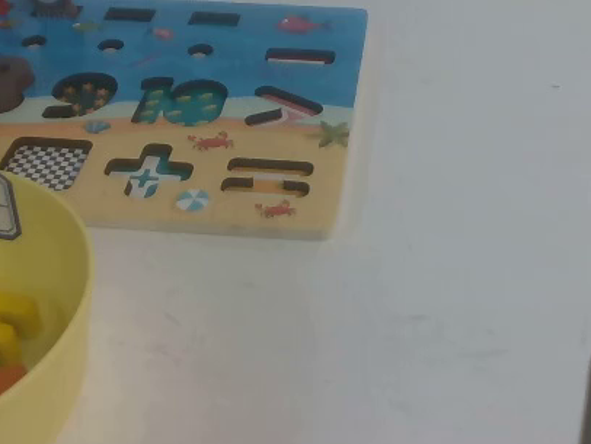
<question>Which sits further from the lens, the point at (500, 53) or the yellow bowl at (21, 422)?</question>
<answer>point at (500, 53)</answer>
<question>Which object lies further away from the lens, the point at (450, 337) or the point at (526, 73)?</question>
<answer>point at (526, 73)</answer>
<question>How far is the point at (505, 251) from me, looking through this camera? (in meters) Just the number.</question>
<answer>0.311</answer>
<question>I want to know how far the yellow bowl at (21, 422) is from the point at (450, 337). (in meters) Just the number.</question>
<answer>0.132</answer>
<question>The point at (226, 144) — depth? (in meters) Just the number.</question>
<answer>0.355</answer>
